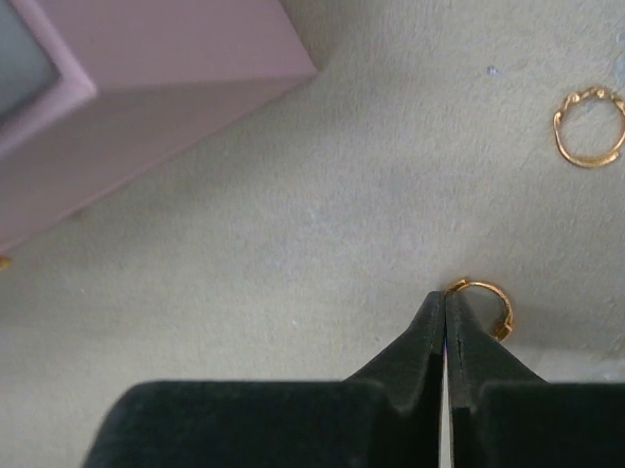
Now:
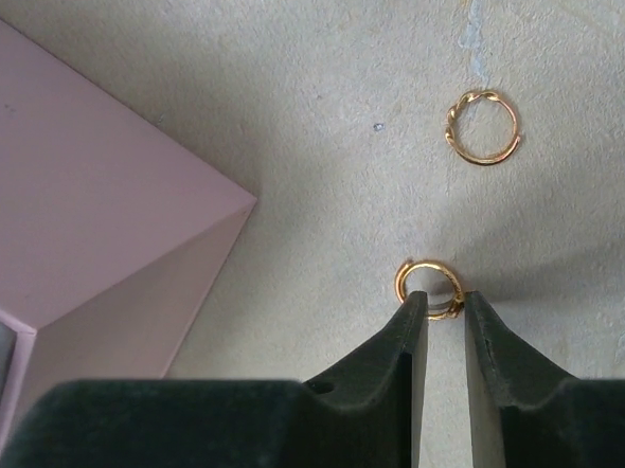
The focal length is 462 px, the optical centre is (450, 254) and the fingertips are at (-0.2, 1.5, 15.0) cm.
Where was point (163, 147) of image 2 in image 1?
out of view
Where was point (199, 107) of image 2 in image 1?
out of view
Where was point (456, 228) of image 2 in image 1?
[506, 207]
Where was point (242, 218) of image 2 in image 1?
[287, 85]
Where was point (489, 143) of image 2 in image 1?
[586, 145]
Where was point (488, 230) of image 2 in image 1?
[535, 223]
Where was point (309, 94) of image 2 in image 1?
out of view
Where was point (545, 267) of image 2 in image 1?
[564, 282]
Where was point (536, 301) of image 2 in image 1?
[537, 309]
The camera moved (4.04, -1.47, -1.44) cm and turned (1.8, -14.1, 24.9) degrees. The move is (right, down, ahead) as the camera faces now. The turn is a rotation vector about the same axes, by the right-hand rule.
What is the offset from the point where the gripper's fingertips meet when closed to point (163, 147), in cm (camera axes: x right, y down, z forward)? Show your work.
In image 1: out of view, so can't triangulate
Estimated depth ≈ 14.0 cm
Right of the camera = (x − centre x) × depth ÷ focal length = (163 − 450) × 14.0 ÷ 462 = -8.7 cm
Down from the camera = (y − centre y) × depth ÷ focal length = (147 − 254) × 14.0 ÷ 462 = -3.2 cm
From the fingertips = (right, down, depth) − fingertips = (-8.7, -3.2, 14.0) − (-0.2, 1.5, 15.0) = (-8.5, -4.7, -1.0) cm
Between the fingers? no
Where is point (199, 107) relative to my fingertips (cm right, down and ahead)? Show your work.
In image 1: out of view, so can't triangulate
Estimated depth ≈ 14.2 cm
Right of the camera = (x − centre x) × depth ÷ focal length = (199 − 450) × 14.2 ÷ 462 = -7.7 cm
Down from the camera = (y − centre y) × depth ÷ focal length = (107 − 254) × 14.2 ÷ 462 = -4.5 cm
From the fingertips = (right, down, depth) − fingertips = (-7.7, -4.5, 14.2) − (-0.2, 1.5, 15.0) = (-7.5, -6.0, -0.8) cm
Between the fingers? no
